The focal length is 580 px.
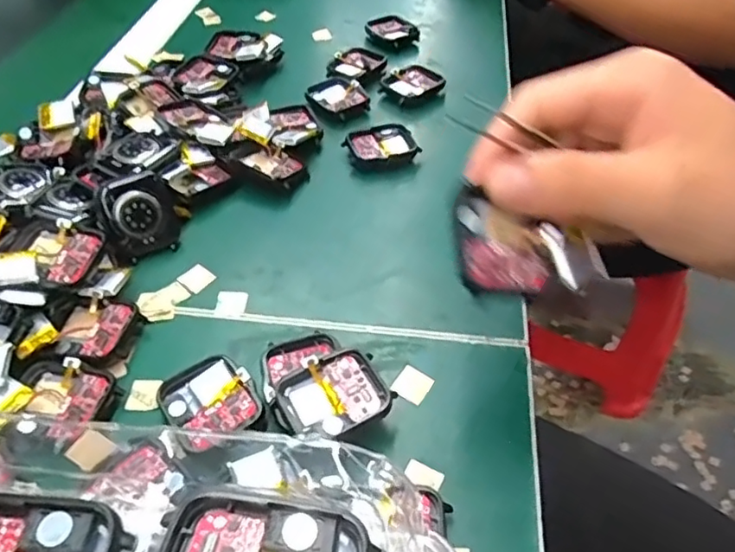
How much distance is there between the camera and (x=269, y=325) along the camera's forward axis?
29.4cm

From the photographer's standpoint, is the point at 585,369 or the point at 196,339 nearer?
the point at 196,339

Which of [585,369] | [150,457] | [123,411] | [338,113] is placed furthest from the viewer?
[585,369]

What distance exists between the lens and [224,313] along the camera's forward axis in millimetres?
301

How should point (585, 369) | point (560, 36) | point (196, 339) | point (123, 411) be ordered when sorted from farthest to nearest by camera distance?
point (585, 369), point (560, 36), point (196, 339), point (123, 411)

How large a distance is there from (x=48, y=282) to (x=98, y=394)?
0.204 ft

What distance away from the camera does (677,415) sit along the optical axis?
1051 mm

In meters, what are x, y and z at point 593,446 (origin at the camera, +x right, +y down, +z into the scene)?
(0.196, 0.148, 0.506)

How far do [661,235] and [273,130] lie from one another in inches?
10.47

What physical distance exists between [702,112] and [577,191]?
0.178ft

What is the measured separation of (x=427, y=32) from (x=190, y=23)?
0.735 feet

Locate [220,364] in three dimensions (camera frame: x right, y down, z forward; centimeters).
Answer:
(-6.8, 4.1, 26.7)

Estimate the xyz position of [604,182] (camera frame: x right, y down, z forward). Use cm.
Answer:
(8.1, -3.2, 19.8)

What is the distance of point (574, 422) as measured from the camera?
3.422ft

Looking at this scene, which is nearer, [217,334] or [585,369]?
[217,334]

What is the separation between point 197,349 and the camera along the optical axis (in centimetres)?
28.5

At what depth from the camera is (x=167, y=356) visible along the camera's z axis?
0.929 ft

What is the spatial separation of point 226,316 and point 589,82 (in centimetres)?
19.8

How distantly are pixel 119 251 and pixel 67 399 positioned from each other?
3.66 inches

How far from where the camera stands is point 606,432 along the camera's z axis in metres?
1.031

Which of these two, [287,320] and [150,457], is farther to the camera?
[287,320]

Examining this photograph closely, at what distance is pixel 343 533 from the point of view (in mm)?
129

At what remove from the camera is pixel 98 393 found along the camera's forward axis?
0.259 m
